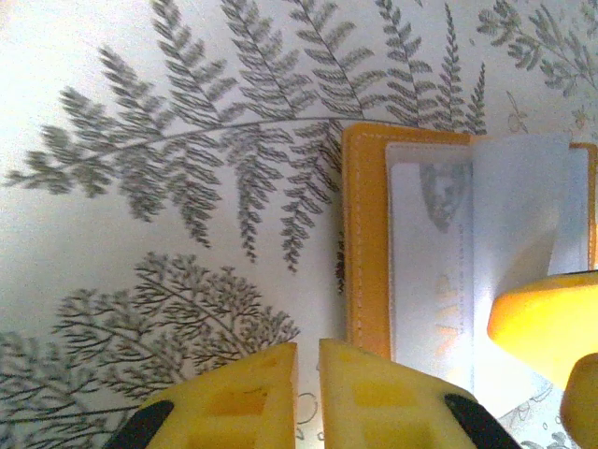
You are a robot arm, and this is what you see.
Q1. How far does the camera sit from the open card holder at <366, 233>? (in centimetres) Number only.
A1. 10.2

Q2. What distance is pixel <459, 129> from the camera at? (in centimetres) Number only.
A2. 13.8

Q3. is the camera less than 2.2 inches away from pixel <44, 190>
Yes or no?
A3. No

